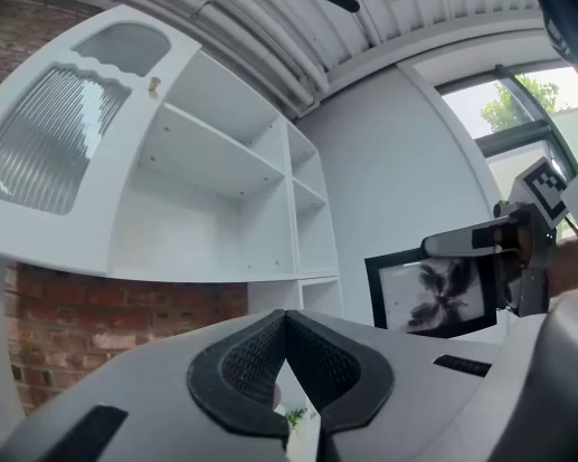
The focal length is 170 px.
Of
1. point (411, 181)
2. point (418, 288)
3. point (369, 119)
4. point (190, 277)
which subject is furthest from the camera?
point (369, 119)

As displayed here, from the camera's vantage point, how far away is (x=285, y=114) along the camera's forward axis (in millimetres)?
1364

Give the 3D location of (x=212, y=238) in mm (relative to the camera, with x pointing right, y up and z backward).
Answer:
(-252, -25, -527)

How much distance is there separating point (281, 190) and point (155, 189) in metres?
0.386

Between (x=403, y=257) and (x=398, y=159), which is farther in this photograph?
(x=398, y=159)

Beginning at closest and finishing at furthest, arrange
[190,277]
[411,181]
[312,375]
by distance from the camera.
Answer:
[312,375] → [190,277] → [411,181]

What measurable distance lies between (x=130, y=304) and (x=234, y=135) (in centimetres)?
75.1

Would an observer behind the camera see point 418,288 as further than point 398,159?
No

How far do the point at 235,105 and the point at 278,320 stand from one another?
2.374ft

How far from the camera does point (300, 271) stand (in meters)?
0.463

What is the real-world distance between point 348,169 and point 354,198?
8.51 inches

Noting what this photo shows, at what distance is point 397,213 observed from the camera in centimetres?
81.6

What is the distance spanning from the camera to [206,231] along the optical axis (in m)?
0.514

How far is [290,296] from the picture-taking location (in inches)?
17.78

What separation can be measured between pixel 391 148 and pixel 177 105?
3.686 ft

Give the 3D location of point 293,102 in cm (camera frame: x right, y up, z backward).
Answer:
(5.1, 102.9, -114.9)

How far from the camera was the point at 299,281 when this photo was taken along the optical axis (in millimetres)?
447

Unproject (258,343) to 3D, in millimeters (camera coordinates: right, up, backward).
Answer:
(-14, -57, -75)

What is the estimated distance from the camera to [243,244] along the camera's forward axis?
0.598 meters

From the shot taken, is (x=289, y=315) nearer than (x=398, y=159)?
Yes

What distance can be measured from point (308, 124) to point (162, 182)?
1.370 m

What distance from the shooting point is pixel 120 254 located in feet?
0.980

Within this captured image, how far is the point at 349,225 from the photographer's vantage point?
0.980 meters
